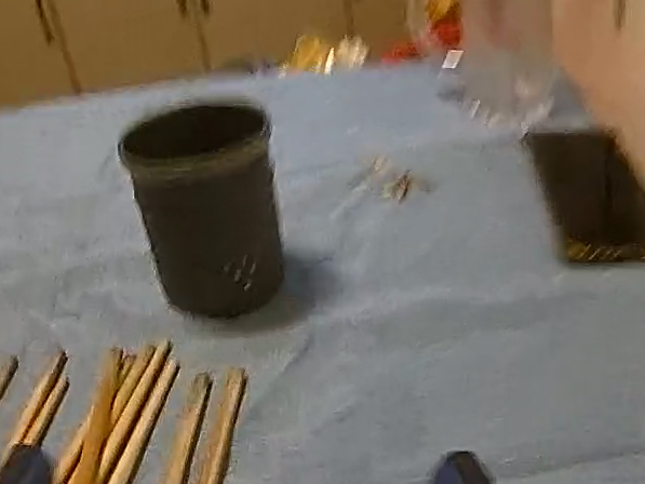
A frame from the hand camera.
The estimate for the length of the dark cup is 12.1cm.
The real-world width of the dark cup is close to 7.0cm.
From the viewpoint of this photo, the dark phone is 38.0cm away.
In camera coordinates, the dark cup has a depth of 32.8cm.
